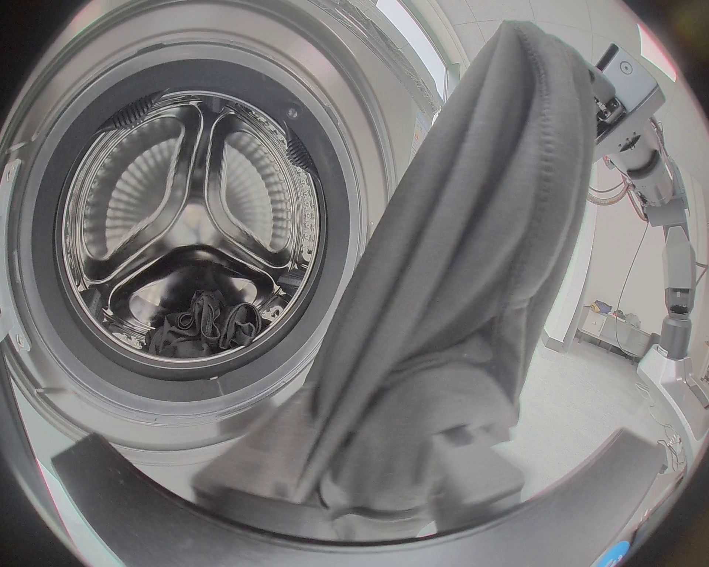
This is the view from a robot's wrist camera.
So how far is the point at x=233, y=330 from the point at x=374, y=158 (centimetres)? About 29 cm apart.
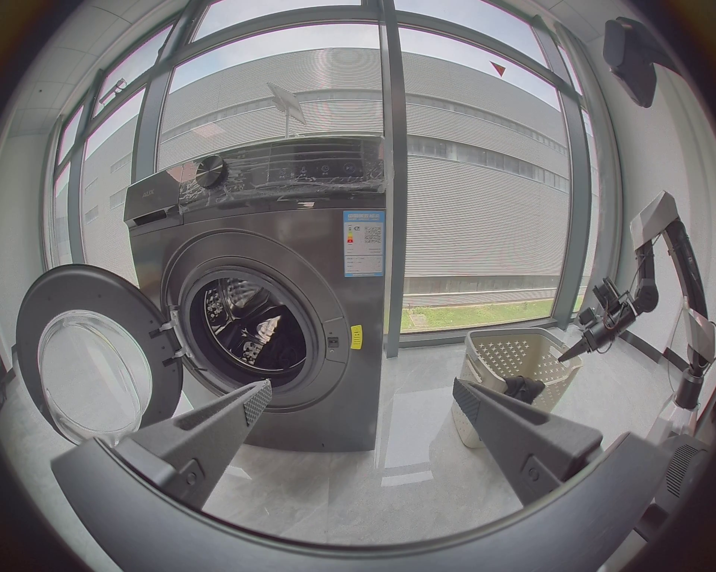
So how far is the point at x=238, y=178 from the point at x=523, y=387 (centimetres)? About 73 cm apart.
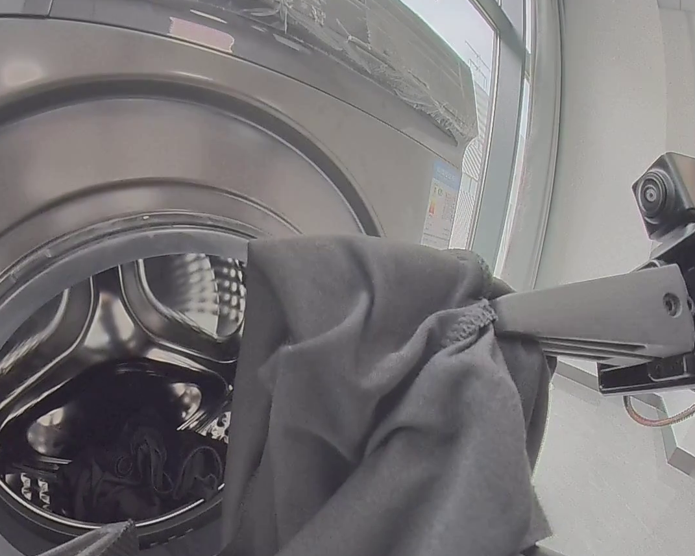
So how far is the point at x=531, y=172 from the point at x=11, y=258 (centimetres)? About 223 cm apart.
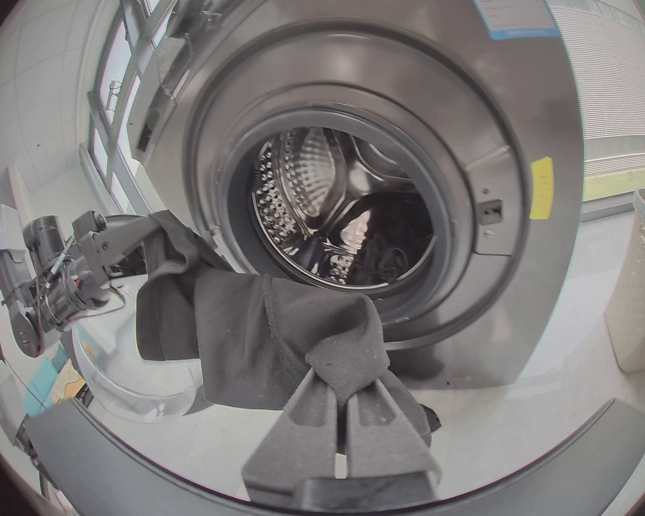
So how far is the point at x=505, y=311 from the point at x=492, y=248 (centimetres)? About 10 cm apart.
